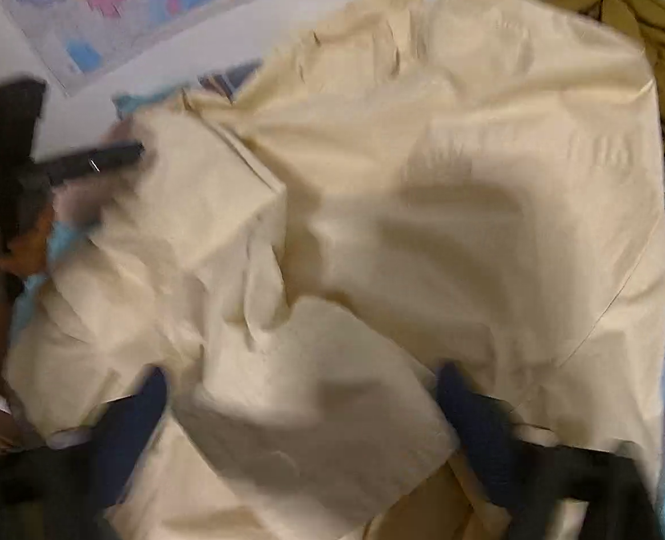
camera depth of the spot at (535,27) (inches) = 5
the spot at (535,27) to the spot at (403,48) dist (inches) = 6
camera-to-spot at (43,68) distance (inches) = 21
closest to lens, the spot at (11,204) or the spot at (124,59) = spot at (11,204)
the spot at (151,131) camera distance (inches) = 11
